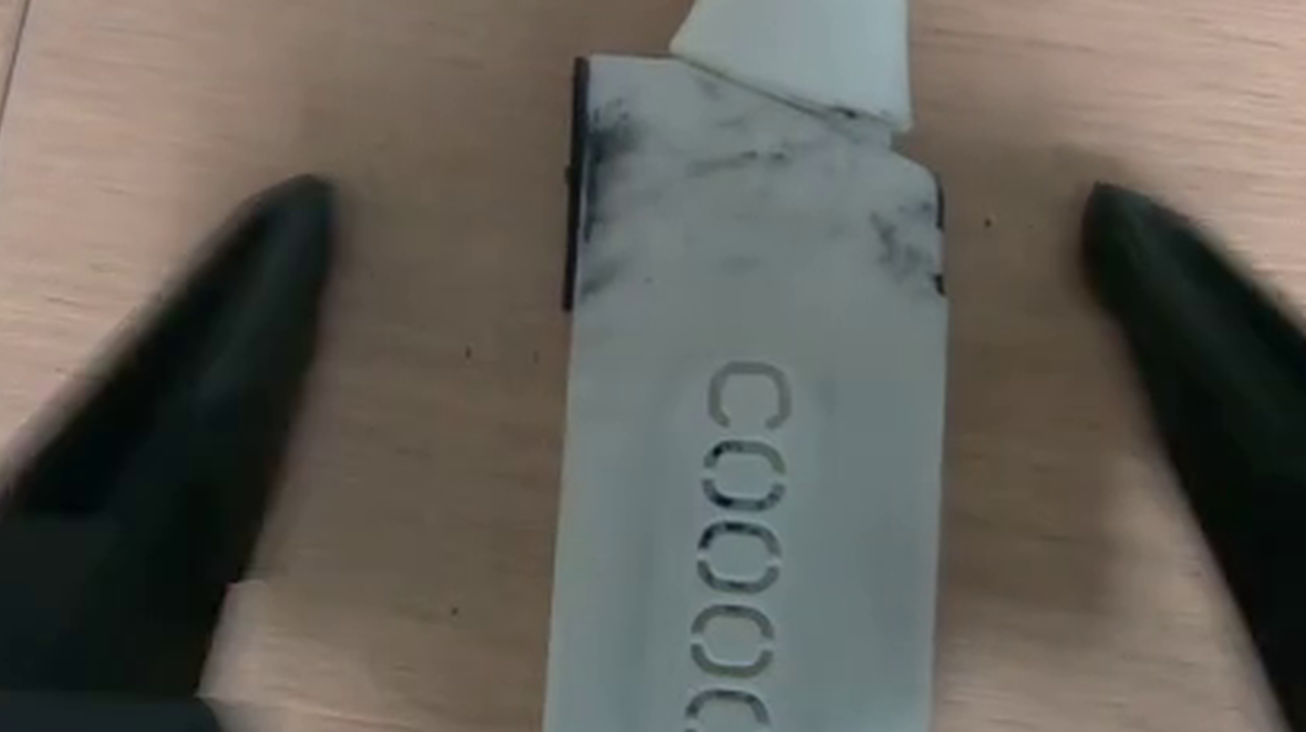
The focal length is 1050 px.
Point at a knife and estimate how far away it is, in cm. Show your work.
Pixel: (746, 568)
Opposite edges: (573, 220), (940, 237)
Apparent span = √((940 - 573)² + (237 - 220)²) = 367 px
Actual span ≈ 3.8 cm
Distance = focal length · actual span / apparent span = 1050 · 3.8 / 367 = 10.9 cm
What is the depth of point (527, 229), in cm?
12.5
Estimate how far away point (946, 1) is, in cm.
13.2
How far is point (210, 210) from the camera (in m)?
0.124
